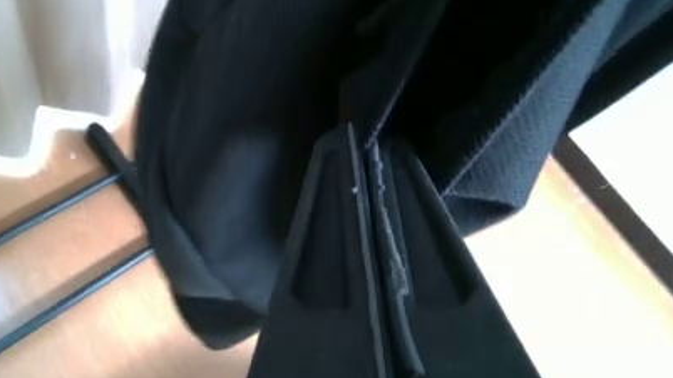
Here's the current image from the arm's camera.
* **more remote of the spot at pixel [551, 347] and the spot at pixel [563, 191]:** spot at pixel [563, 191]
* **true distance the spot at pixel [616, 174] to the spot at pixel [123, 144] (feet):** 3.8
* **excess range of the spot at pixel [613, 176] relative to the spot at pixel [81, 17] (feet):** 2.0
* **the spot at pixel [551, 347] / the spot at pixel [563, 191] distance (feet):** 1.4
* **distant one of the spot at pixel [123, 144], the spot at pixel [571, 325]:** spot at pixel [571, 325]
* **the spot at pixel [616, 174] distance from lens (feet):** 4.5
